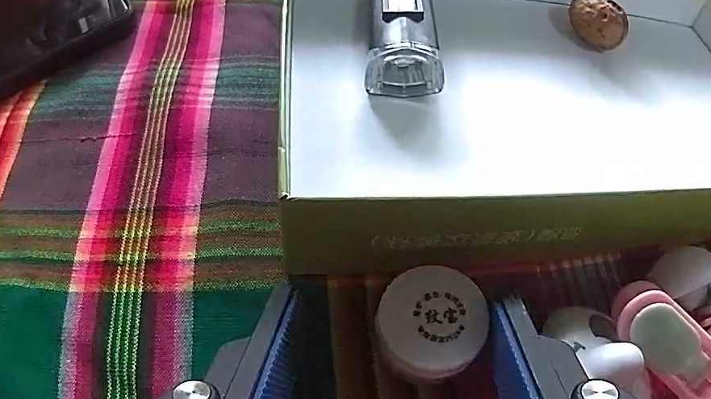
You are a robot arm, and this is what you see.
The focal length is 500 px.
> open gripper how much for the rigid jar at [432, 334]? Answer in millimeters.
28
